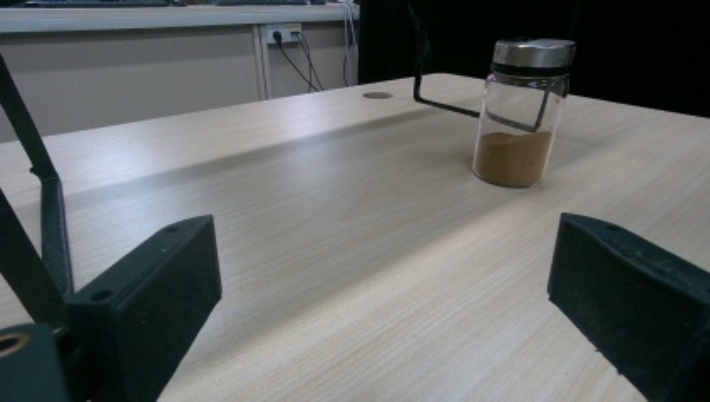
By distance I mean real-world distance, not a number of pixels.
Euclidean distance pixel (340, 198) to pixel (300, 188)	3.7cm
pixel (494, 334) distance from lens	16.5cm
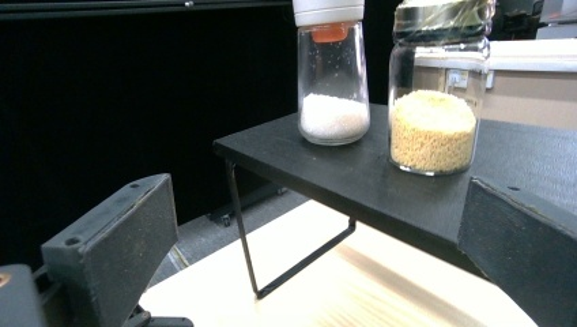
Euclidean distance pixel (475, 160) to pixel (267, 63)	126.6cm
pixel (210, 188) distance from lens	139.7cm
